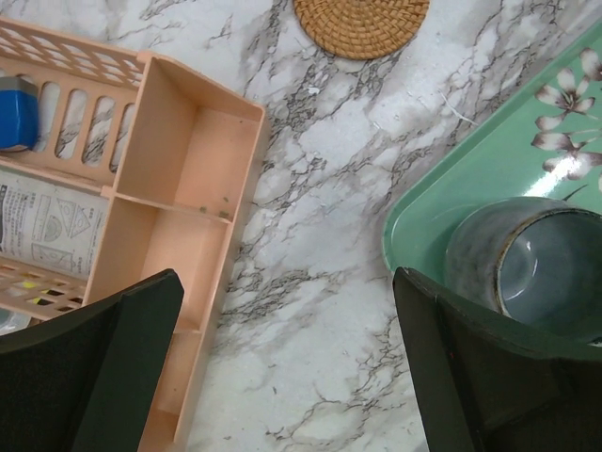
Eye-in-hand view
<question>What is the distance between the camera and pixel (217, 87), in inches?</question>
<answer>9 in</answer>
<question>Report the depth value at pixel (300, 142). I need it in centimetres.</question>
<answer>29 cm</answer>
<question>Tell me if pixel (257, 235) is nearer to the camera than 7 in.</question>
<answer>no</answer>
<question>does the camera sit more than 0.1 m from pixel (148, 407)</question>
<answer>yes</answer>
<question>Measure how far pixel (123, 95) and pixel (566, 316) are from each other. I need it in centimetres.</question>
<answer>36 cm</answer>
